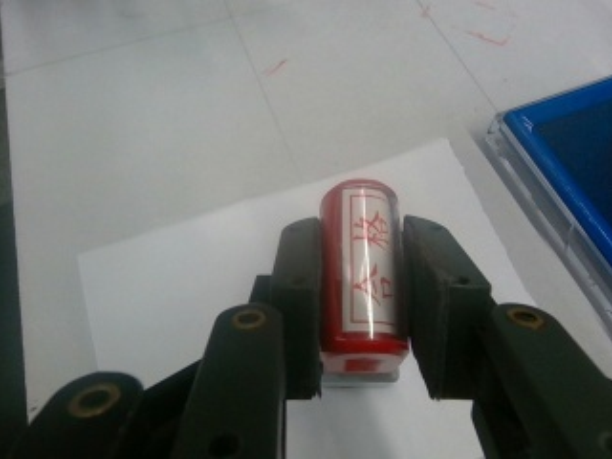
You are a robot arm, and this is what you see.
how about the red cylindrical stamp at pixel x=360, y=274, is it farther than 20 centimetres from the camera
no
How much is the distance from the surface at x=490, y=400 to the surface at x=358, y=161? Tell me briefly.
Approximately 11.5 centimetres.
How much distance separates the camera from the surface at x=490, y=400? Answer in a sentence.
I'd estimate 6.8 centimetres.
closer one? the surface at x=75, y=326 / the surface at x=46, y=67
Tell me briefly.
Closer: the surface at x=75, y=326
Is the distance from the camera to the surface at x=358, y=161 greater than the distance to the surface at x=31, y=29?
no
